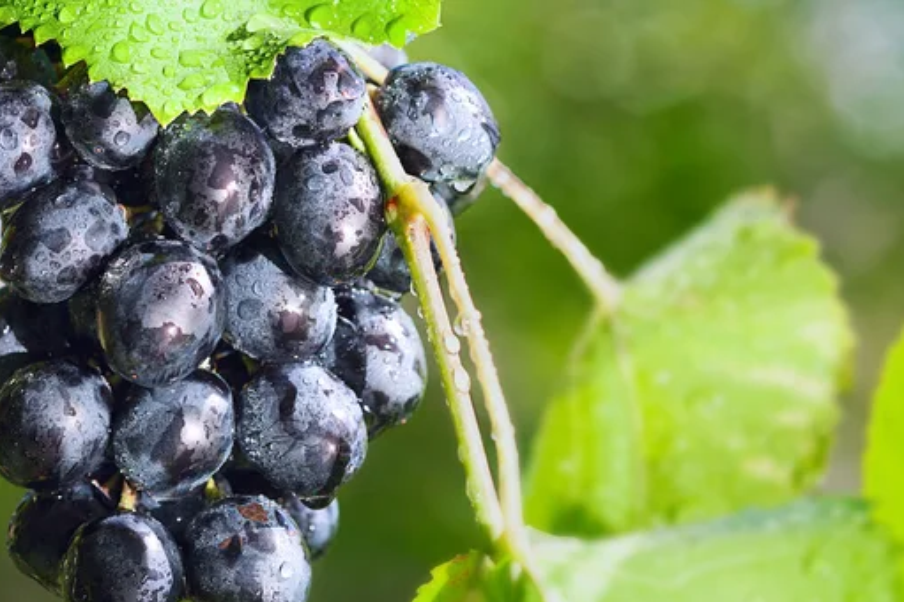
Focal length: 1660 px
What's the z-distance of the dark purple grape located at 246,569 from the camera? Roughly is fine.
=> 22 cm.
What is the true 3D distance from the grape stem located at 436,321 to the dark purple grape located at 246,569? Roughly is fine.
=> 4 cm.
